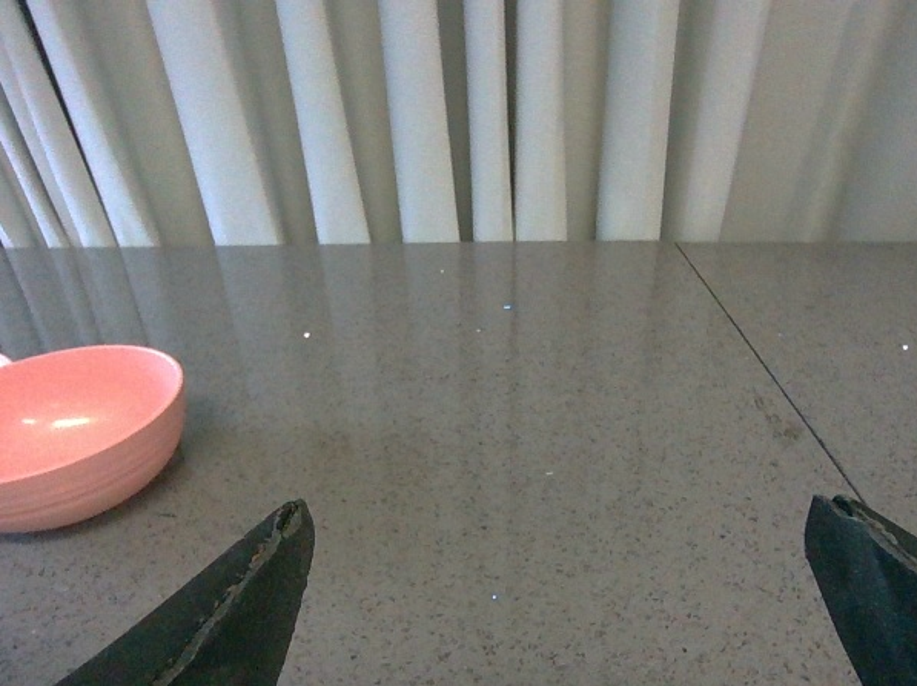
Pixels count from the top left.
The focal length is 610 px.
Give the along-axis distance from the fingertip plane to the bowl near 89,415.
~0.241 m
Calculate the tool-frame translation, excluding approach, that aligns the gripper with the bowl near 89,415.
left by 0.262 m; down by 0.143 m
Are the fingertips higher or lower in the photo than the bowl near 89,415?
lower
